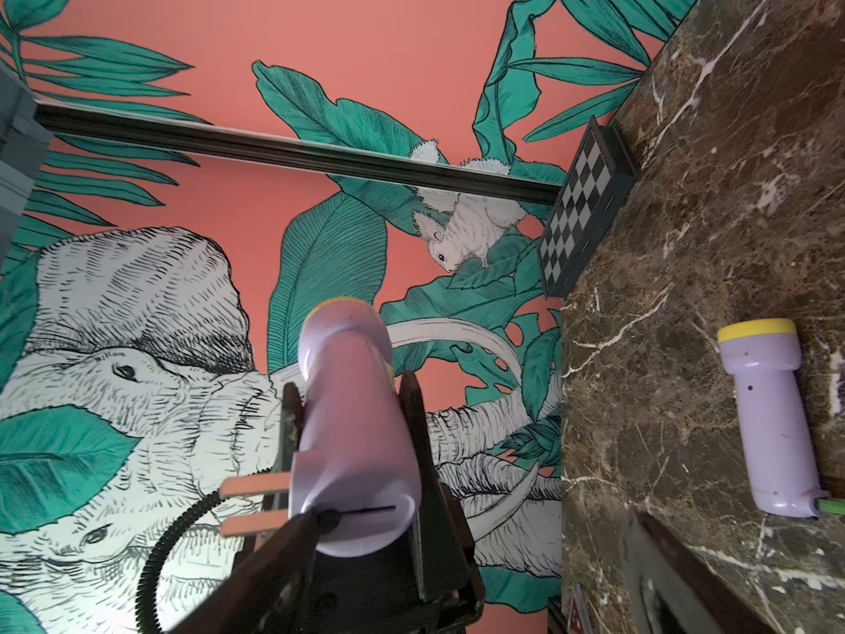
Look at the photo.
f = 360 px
The side of the gripper that the lilac flashlight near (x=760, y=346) is on is the right.
The forward distance from the fingertips along the gripper's pointing direction to the lilac flashlight is 0.151 m.
